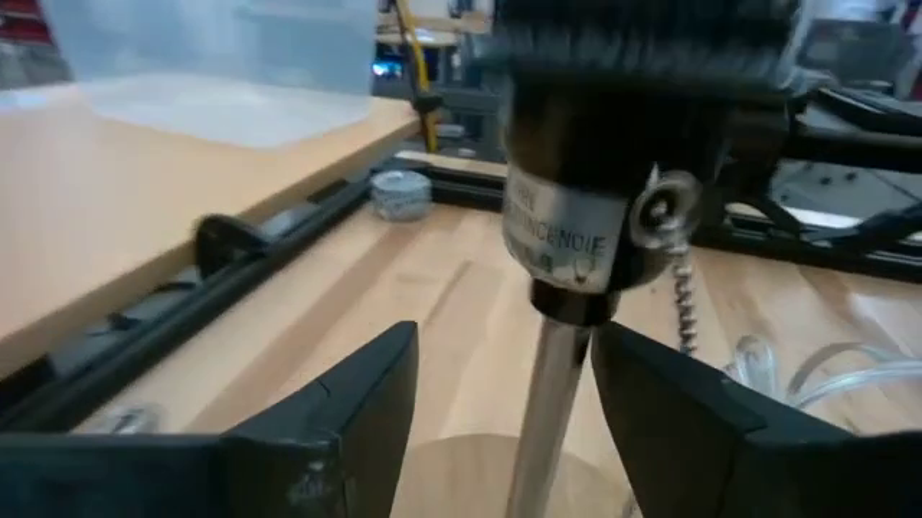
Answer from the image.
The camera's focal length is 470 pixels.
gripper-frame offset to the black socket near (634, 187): Right 1.9 centimetres, up 4.0 centimetres, back 1.7 centimetres
